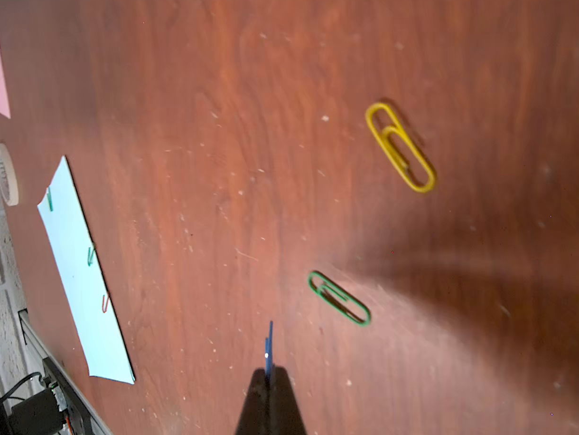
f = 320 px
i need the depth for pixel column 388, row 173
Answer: 0.102 meters
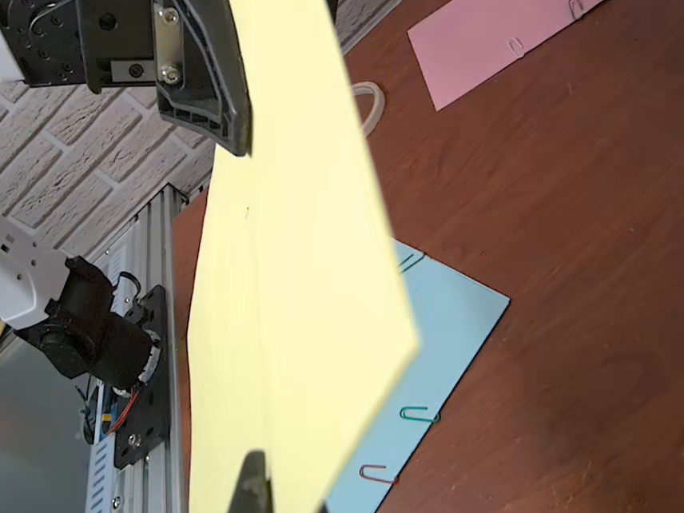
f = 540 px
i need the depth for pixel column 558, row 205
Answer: 0.391 meters
